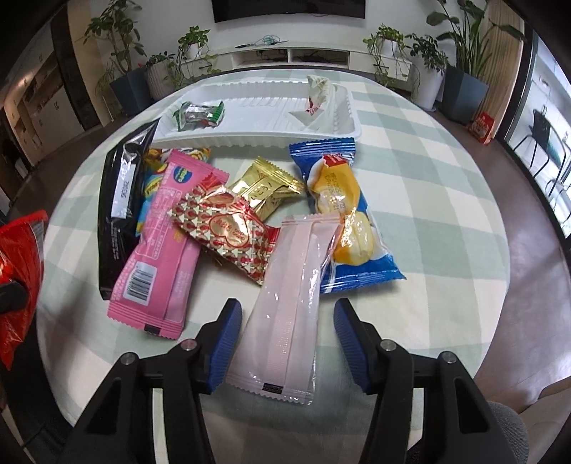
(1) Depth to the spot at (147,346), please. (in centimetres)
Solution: Approx. 11.2 cm
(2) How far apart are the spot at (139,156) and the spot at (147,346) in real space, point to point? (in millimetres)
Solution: Approx. 133 mm
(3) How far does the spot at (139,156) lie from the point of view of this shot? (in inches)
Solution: Approx. 4.8 in
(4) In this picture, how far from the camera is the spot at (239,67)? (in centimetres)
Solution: Approx. 139.3 cm
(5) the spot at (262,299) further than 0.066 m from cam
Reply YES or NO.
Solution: YES
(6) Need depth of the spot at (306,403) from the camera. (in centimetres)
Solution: Approx. 9.2 cm
